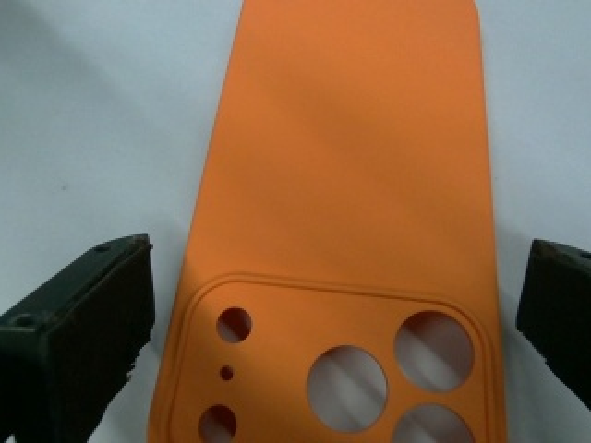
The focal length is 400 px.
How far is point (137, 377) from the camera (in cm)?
9.7
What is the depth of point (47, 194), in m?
0.12
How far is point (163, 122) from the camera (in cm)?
12.5
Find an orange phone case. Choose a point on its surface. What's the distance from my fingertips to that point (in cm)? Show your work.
Where the fingertips would meet: pixel (327, 245), depth ≈ 11.2 cm
Orange phone case: pixel (340, 246), depth ≈ 9.6 cm
Forward = object depth − fingertip depth = 9.6 − 11.2 = -1.6 cm
Right of the fingertips ≈ 0.2 cm
Down from the fingertips ≈ -0.1 cm
Total distance = √(forward² + right² + down²) = √((-1.6)² + 0.2² + (-0.1)²) = 1.6 cm
